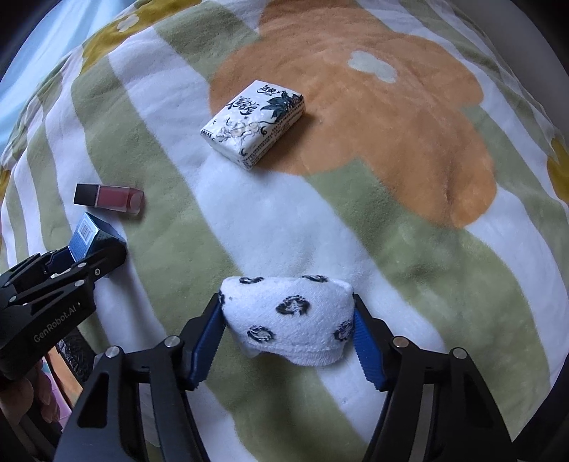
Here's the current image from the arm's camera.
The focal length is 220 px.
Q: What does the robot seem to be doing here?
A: Picking up small items from a bed
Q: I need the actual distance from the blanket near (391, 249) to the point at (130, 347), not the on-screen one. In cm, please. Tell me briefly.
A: My estimate is 20.0 centimetres.
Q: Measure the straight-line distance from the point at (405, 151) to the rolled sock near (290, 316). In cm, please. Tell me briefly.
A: Around 11.8 centimetres.
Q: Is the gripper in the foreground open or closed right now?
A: It is partly open, with its fingers on either side of a soft white bundle with dark spots.
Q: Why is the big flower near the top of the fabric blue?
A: It isn't blue; the big flower is orange-brown with a pale center.
